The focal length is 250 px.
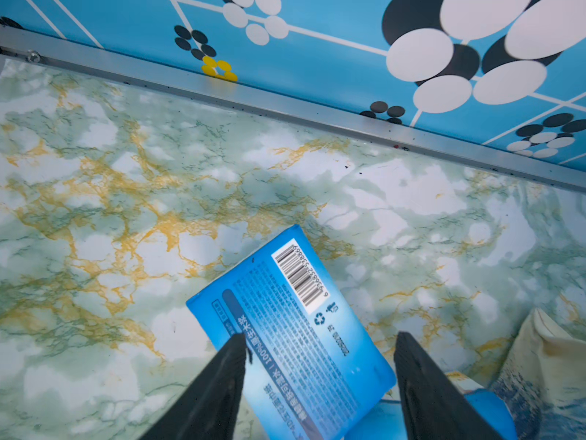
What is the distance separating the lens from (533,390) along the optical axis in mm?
212

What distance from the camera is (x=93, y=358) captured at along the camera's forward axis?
0.223 meters

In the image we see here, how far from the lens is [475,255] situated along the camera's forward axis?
0.256 m

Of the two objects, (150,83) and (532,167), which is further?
(532,167)

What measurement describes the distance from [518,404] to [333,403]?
19.2 centimetres

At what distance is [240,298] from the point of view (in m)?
0.170

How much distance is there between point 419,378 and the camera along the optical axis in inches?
2.61

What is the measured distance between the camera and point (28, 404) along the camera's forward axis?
217 mm

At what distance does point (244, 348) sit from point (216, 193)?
16.9 cm

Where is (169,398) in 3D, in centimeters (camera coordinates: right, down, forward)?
(-10.1, 13.8, 22.4)

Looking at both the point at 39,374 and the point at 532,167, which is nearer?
the point at 39,374

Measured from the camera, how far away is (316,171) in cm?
25.4

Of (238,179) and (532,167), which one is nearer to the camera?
(238,179)

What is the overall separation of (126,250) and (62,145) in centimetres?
10.7

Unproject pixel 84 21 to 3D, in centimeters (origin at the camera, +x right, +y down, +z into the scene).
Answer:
(-19.6, -17.5, 24.4)

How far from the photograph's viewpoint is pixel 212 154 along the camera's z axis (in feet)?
0.811

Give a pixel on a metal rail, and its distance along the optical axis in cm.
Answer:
(295, 110), 25.9 cm

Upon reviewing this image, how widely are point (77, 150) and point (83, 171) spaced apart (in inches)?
0.73
